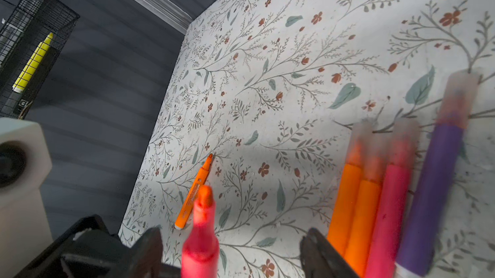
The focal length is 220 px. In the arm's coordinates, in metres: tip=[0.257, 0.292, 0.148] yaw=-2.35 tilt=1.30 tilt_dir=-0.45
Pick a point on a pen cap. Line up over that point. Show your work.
Pen cap: pixel (460, 92)
Spot straight below the gripper: (229, 241)
Error right in the picture ~ 0.102 m
Error up in the picture ~ 0.085 m
Picture right, in the arm's axes = (cos(yaw), sin(yaw)) = (cos(-2.35), sin(-2.35)) = (-0.703, -0.711)
Picture up, in the arm's axes = (-sin(yaw), cos(yaw)) = (0.711, -0.703)
Move = error right * picture right + error up * picture up = 0.102 * (-0.703, -0.711) + 0.085 * (0.711, -0.703) = (-0.011, -0.132) m
Goal = tip + move = (0.257, 0.292) + (-0.011, -0.132) = (0.246, 0.160) m
Distance to move = sqrt((-0.011)**2 + (-0.132)**2) = 0.132 m
Lined up to begin with (within 0.02 m)? 0.132 >= 0.02, so no
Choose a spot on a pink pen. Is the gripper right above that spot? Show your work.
Pink pen: pixel (380, 266)
Spot straight below the gripper: (229, 241)
Error right in the picture ~ 0.014 m
Error up in the picture ~ -0.002 m
Picture right, in the arm's axes = (cos(yaw), sin(yaw)) = (cos(-2.35), sin(-2.35)) = (-0.703, -0.711)
Picture up, in the arm's axes = (-sin(yaw), cos(yaw)) = (0.711, -0.703)
Move = error right * picture right + error up * picture up = 0.014 * (-0.703, -0.711) + (-0.002) * (0.711, -0.703) = (-0.011, -0.009) m
Goal = tip + move = (0.257, 0.292) + (-0.011, -0.009) = (0.246, 0.283) m
Distance to move = sqrt((-0.011)**2 + (-0.009)**2) = 0.014 m
Lined up (within 0.02 m)? 0.014 < 0.02, so yes
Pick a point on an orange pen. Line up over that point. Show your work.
Orange pen: pixel (187, 207)
Spot straight below the gripper: (229, 241)
Error right in the picture ~ -0.238 m
Error up in the picture ~ 0.094 m
Picture right, in the arm's axes = (cos(yaw), sin(yaw)) = (cos(-2.35), sin(-2.35)) = (-0.703, -0.711)
Picture up, in the arm's axes = (-sin(yaw), cos(yaw)) = (0.711, -0.703)
Move = error right * picture right + error up * picture up = -0.238 * (-0.703, -0.711) + 0.094 * (0.711, -0.703) = (0.234, 0.103) m
Goal = tip + move = (0.257, 0.292) + (0.234, 0.103) = (0.491, 0.395) m
Distance to move = sqrt(0.234**2 + 0.103**2) = 0.256 m
Lined up to begin with (within 0.02 m)? 0.256 >= 0.02, so no
